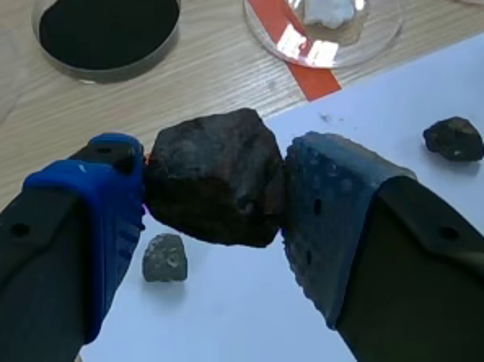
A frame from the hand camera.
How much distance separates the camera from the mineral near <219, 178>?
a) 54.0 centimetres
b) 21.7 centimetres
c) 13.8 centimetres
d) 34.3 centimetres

c) 13.8 centimetres

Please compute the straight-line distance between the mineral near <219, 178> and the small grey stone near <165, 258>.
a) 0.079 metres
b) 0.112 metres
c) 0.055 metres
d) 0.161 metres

d) 0.161 metres

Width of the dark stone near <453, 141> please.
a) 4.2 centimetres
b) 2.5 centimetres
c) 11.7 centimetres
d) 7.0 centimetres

b) 2.5 centimetres

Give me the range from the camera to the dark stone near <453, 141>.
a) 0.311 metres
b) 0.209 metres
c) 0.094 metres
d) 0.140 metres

a) 0.311 metres

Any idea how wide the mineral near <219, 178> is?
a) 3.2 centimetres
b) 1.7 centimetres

a) 3.2 centimetres

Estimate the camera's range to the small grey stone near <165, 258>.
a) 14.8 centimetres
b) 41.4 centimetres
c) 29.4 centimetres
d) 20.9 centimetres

c) 29.4 centimetres

